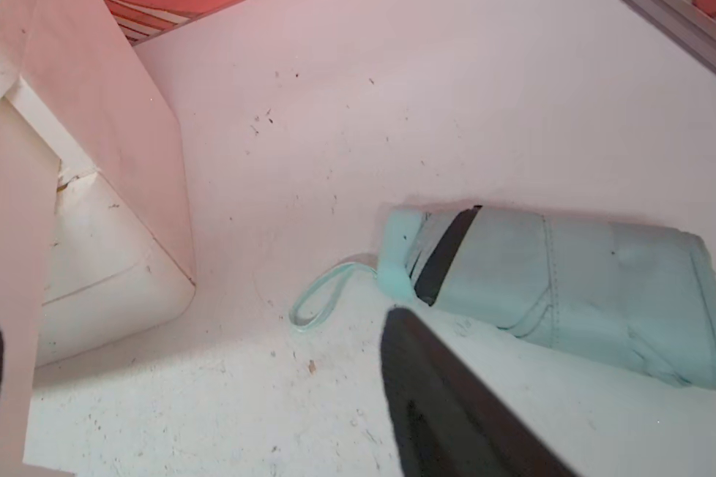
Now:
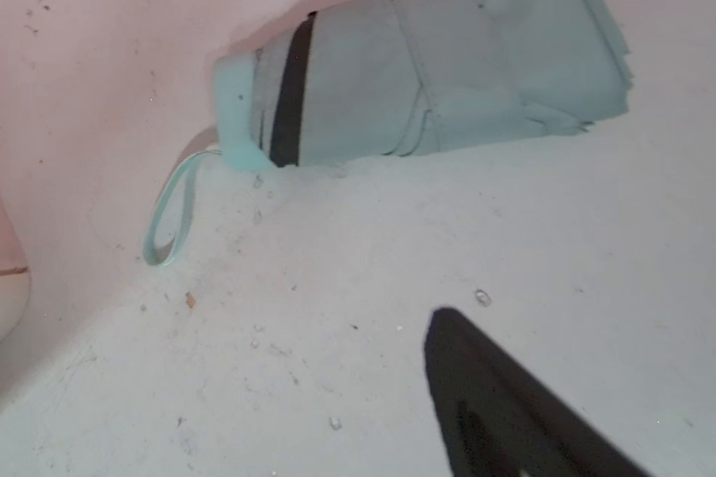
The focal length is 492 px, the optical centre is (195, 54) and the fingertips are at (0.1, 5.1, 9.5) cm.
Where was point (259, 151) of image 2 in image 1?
[407, 279]
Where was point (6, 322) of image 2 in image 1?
[170, 312]
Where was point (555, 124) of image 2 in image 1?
[653, 365]
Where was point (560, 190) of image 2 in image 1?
[651, 432]
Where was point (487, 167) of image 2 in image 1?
[590, 385]
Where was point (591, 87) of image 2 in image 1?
[691, 350]
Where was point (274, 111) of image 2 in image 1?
[428, 256]
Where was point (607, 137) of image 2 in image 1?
[697, 401]
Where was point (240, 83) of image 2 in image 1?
[407, 227]
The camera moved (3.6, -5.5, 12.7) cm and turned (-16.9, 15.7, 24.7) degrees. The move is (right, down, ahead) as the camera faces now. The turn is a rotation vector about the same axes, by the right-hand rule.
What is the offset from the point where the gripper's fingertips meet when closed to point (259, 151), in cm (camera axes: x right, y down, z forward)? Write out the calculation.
Same point in image 1: (407, 279)
Lens distortion: small, but non-square pixels can throw off triangulation
Estimated depth ≈ 23.2 cm
Right of the camera ≈ 3.0 cm
Down from the camera ≈ 4.3 cm
Offset = (right, down, depth) − fingertips = (3.0, 4.3, 23.2) − (0.1, 5.1, 9.5) = (2.9, -0.8, 13.7) cm
Between the fingers? no
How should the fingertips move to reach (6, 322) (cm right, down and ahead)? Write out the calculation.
Same point in image 1: (170, 312)
Lens distortion: small
Corrected for the turn = (170, 312) rotated by (16.9, -15.7, -24.7) degrees = (117, 170)
Parallax in y = 170 − 322 = -152 px
Pixels from centre = 170 − 54 = 116 px
Depth = (focal length × move down − pixels from centre × move ahead) / parallax = (492 × (-5.5) − 116 × 12.7) / (-152) = (-2706 − 1473.2) / (-152) = -4179.2 / (-152) = 27.5 cm
Right of the camera ≈ -10.5 cm
Down from the camera ≈ 14.0 cm
Offset = (right, down, depth) − fingertips = (-10.5, 14.0, 27.5) − (0.1, 5.1, 9.5) = (-10.6, 8.9, 18.0) cm
Between the fingers? no
